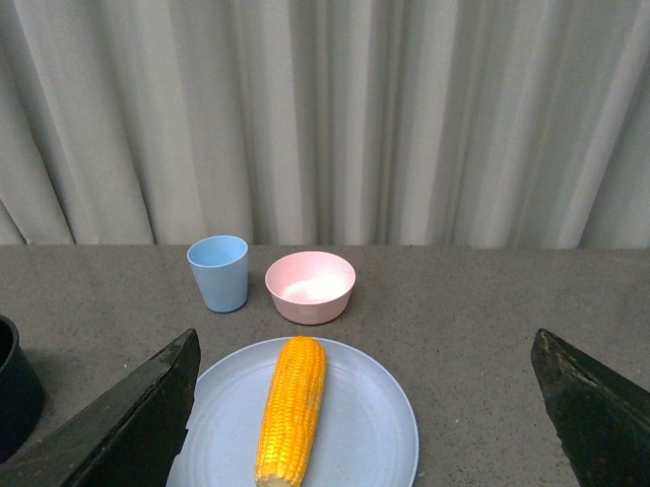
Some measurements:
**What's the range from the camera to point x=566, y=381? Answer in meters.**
Roughly 0.086 m.

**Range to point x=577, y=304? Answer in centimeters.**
Roughly 55.4 cm.

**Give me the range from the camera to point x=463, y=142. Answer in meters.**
Roughly 0.656 m.

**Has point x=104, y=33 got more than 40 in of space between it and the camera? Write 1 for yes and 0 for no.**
0

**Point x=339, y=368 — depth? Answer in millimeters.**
Roughly 441 mm.

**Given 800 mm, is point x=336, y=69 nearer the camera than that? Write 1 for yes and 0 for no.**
1

